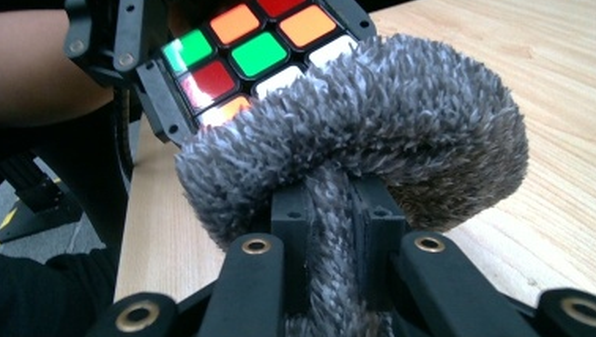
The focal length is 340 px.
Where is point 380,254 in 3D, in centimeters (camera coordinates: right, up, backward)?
(1.8, -1.9, -7.4)

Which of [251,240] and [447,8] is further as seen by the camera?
[447,8]

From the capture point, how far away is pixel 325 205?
82 mm

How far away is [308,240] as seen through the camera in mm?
77

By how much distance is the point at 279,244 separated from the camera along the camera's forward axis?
6.7 cm

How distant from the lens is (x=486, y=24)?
0.429m

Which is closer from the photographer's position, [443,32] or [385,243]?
[385,243]

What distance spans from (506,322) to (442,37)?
0.443 meters

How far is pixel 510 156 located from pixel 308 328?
0.225ft

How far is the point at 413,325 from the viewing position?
2.50 inches

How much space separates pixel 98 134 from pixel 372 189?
16.40 inches

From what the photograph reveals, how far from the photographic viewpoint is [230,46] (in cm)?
12.5

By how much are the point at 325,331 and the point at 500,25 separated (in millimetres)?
471

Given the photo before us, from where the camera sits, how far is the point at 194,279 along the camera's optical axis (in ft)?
0.726

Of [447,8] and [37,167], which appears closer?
[447,8]

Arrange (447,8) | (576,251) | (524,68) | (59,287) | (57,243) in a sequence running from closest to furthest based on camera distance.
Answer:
(576,251) → (59,287) → (524,68) → (447,8) → (57,243)

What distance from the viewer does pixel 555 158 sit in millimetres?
244

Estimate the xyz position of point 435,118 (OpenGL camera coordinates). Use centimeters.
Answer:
(3.2, 1.2, -8.1)

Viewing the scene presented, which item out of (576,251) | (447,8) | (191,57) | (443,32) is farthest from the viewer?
(447,8)

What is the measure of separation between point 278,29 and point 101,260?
0.961 ft

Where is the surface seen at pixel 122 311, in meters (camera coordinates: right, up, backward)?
(-0.029, -0.023, -0.056)

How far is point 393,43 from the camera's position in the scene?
0.275ft

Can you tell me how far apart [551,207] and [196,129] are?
0.220 metres
